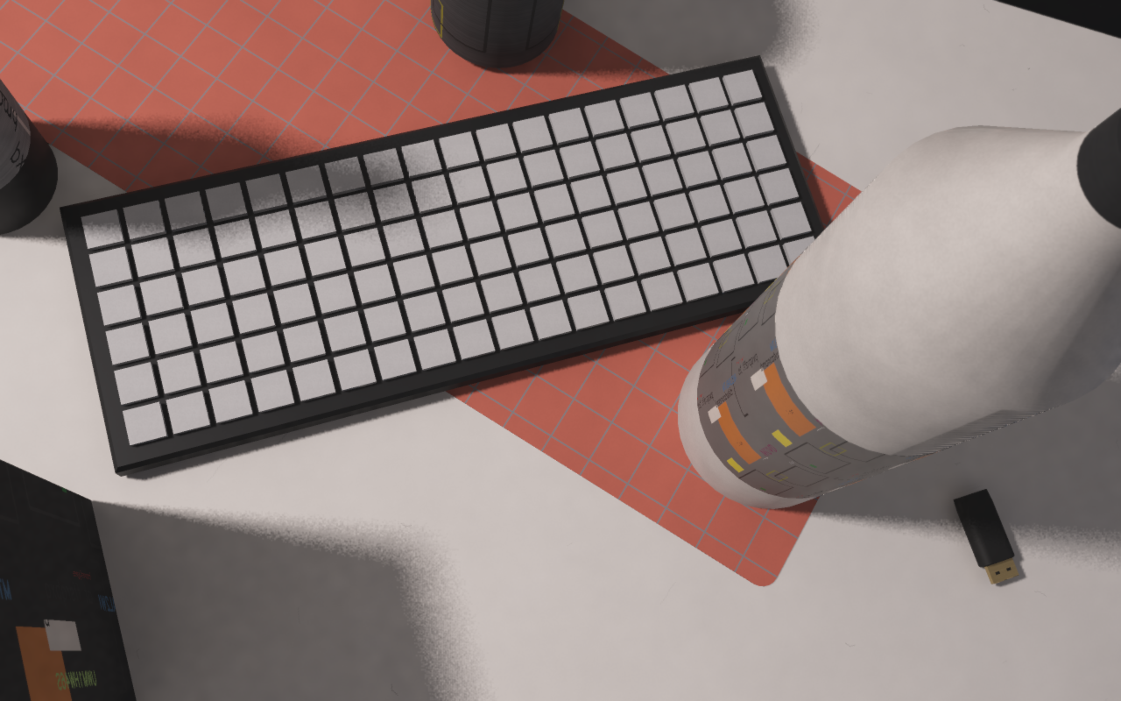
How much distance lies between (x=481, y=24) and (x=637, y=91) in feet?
0.291

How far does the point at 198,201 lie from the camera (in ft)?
1.713

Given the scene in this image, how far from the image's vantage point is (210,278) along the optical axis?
513 millimetres

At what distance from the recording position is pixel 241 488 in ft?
1.666

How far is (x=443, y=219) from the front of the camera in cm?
53.5

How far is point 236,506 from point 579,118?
250 millimetres

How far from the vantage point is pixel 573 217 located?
1.793ft

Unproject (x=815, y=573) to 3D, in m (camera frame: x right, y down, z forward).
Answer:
(0.122, 0.107, 0.530)

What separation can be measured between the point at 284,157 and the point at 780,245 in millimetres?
252

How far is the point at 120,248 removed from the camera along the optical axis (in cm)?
51.2

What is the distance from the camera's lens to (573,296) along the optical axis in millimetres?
536

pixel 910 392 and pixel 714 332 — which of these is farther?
pixel 714 332

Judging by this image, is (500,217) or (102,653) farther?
(500,217)

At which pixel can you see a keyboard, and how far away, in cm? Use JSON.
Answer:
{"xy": [432, 258], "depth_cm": 53.2}

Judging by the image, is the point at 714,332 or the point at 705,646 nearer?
the point at 705,646

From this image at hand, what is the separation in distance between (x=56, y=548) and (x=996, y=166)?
0.358m

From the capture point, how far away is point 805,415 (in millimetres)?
392

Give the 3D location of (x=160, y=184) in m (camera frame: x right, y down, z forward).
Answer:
(-0.195, -0.081, 0.540)
